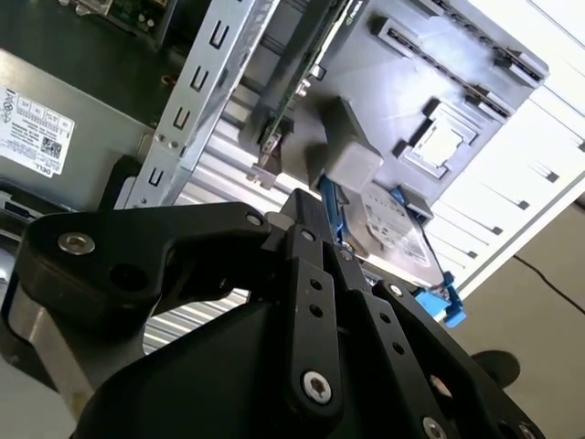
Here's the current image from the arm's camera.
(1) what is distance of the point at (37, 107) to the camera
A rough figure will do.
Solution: about 194mm
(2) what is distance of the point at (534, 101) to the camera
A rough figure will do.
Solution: about 342mm
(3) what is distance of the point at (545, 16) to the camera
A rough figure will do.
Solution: about 305mm
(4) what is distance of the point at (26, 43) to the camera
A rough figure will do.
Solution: about 197mm
